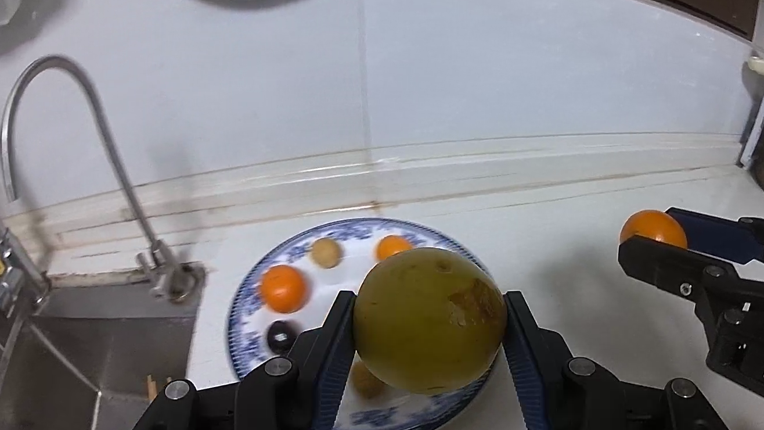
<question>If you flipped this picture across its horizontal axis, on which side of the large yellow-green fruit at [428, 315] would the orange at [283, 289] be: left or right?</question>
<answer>left</answer>
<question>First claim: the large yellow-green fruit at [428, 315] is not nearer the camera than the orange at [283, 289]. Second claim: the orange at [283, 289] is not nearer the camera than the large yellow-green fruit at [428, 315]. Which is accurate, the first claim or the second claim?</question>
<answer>the second claim</answer>
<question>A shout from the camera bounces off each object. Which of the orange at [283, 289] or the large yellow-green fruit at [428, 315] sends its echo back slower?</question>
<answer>the orange</answer>
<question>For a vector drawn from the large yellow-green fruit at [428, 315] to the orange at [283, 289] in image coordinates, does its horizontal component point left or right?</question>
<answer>left</answer>
